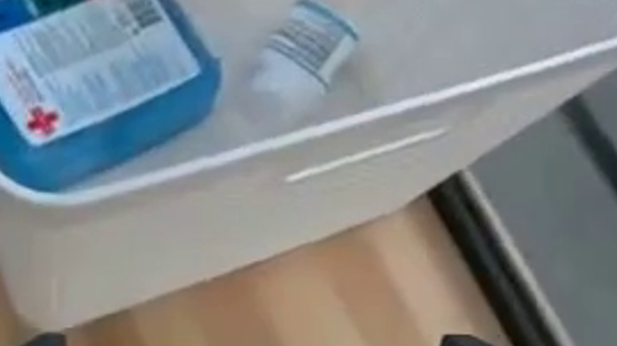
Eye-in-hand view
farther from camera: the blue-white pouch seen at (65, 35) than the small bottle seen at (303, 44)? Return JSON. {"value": false}
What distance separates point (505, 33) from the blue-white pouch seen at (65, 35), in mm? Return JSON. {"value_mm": 229}
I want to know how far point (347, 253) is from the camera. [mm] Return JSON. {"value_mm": 472}
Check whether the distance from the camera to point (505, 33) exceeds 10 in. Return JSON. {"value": true}
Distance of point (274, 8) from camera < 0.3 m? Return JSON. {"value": false}
